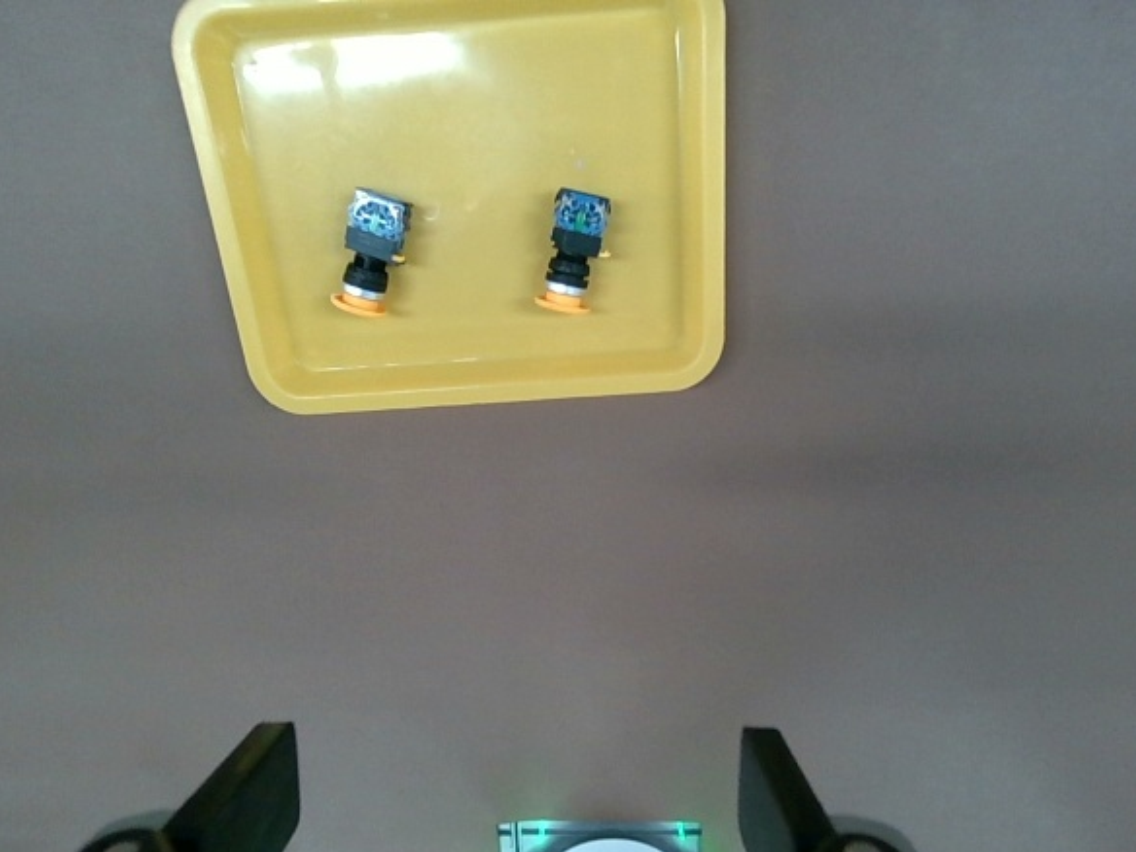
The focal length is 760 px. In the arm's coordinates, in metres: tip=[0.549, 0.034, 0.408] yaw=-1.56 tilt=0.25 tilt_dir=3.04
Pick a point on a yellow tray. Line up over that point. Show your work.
Yellow tray: pixel (465, 107)
Where the gripper would land: (570, 351)
Offset right in the image ≈ -0.066 m
Offset up in the image ≈ 0.163 m
Image right, in the arm's axes = (cos(yaw), sin(yaw)) = (cos(-1.56), sin(-1.56)) = (0.011, -1.000)
Image up, in the arm's axes = (-sin(yaw), cos(yaw)) = (1.000, 0.011)
Move = offset right · image right + offset up · image up = -0.066 · (0.011, -1.000) + 0.163 · (1.000, 0.011) = (0.162, 0.068) m
New position = tip + move = (0.549, 0.034) + (0.162, 0.068) = (0.711, 0.102) m
Distance to move = √(0.162² + 0.068²) = 0.176 m
Lined up before moving (within 0.02 m)? 0.176 ≥ 0.02, so no
